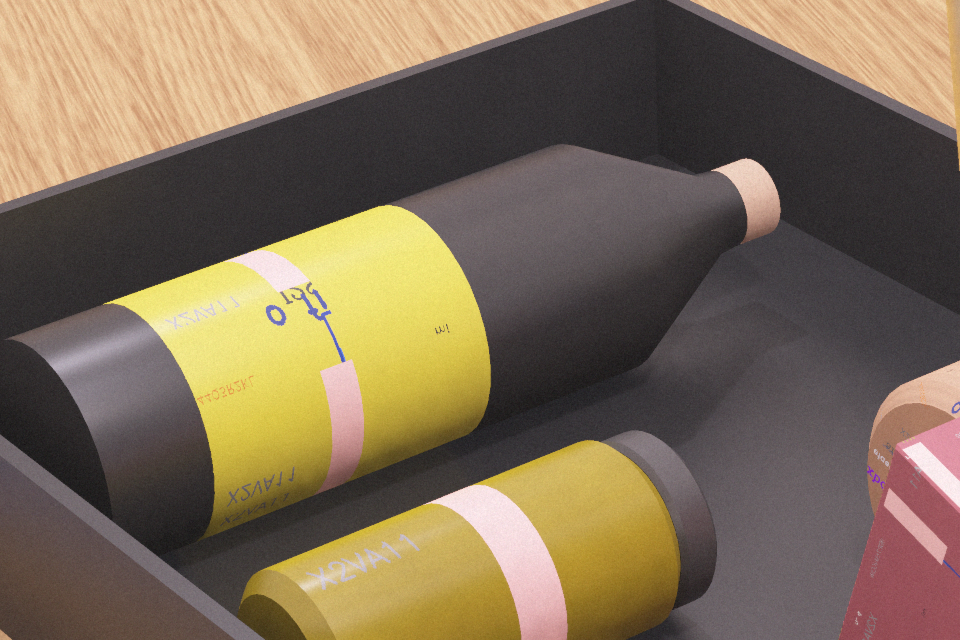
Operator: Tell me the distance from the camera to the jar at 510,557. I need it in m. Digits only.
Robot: 1.23
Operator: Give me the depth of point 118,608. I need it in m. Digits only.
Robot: 1.23
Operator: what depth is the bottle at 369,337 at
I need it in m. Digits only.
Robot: 1.34
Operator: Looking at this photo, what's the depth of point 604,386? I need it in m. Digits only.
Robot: 1.44
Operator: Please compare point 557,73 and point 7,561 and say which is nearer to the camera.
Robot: point 7,561
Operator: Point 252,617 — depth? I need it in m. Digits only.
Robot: 1.23
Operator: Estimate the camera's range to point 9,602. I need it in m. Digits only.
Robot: 1.31
